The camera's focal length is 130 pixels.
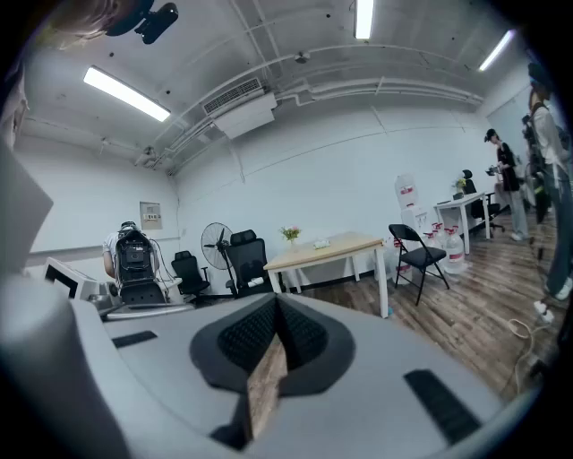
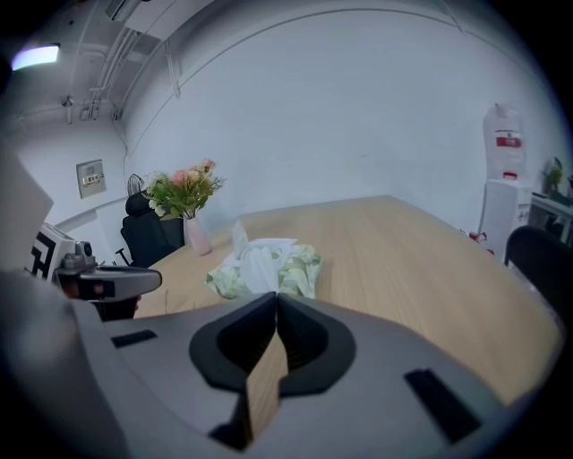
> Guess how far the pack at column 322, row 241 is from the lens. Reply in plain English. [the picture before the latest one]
About 126 cm from the camera.
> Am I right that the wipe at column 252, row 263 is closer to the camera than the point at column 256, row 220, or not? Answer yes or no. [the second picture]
Yes
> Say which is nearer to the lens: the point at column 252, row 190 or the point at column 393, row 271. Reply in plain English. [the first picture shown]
The point at column 393, row 271, by the look of it.
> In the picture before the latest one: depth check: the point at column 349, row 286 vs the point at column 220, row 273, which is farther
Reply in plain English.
The point at column 220, row 273, I'd say.
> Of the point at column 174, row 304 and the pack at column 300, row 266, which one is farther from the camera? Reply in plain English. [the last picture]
It's the point at column 174, row 304.
